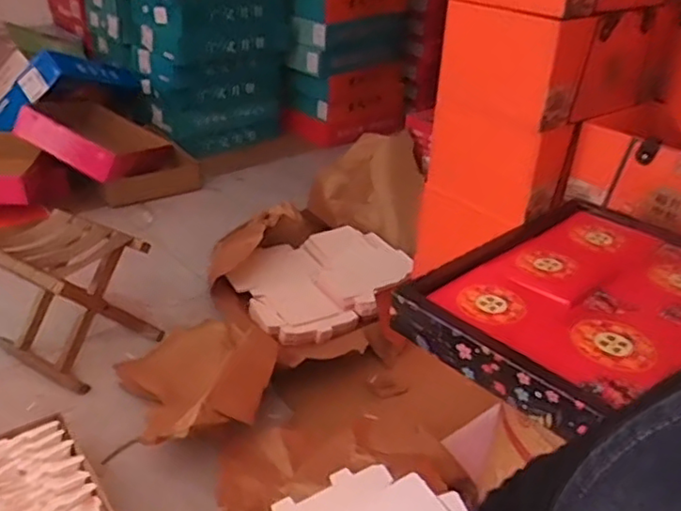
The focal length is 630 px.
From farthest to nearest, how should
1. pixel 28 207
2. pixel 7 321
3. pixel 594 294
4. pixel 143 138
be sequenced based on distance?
pixel 143 138 > pixel 28 207 > pixel 7 321 > pixel 594 294

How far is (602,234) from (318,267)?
871 millimetres

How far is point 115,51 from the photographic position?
2.52m

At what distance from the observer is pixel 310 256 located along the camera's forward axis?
5.657ft

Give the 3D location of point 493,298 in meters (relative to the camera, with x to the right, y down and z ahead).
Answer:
(0.185, 0.052, 0.777)

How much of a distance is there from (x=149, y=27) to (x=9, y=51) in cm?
48.4

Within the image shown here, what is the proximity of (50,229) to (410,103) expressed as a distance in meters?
1.83

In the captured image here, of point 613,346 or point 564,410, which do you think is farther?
point 613,346

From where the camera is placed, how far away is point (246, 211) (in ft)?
7.28

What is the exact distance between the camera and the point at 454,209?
130.6cm

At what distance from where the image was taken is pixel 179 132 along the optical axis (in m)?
2.56

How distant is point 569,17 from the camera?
1019 millimetres

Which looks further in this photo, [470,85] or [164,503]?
[470,85]

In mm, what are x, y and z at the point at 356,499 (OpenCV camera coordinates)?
(23, 359, 936)

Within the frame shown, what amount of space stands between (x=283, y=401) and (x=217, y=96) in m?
1.50

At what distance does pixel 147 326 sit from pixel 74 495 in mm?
564

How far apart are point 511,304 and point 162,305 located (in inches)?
43.13

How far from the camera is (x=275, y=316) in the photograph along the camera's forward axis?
4.937 feet

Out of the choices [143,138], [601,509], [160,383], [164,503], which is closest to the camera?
[601,509]

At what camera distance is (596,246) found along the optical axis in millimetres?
903

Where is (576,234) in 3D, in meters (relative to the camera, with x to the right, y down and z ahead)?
(0.338, -0.030, 0.928)

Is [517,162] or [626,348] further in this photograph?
[517,162]

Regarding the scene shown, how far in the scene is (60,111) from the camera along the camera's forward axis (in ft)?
7.67
